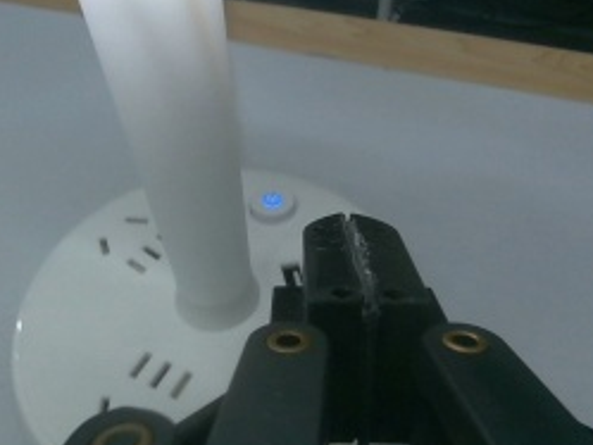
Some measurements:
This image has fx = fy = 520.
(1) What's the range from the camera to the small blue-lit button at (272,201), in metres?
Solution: 0.176
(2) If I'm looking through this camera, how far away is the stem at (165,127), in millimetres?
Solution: 96
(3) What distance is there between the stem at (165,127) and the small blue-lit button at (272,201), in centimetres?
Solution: 8.2
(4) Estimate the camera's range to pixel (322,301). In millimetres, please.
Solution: 77
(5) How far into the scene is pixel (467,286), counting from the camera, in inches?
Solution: 7.6
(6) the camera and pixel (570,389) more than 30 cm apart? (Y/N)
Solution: N.
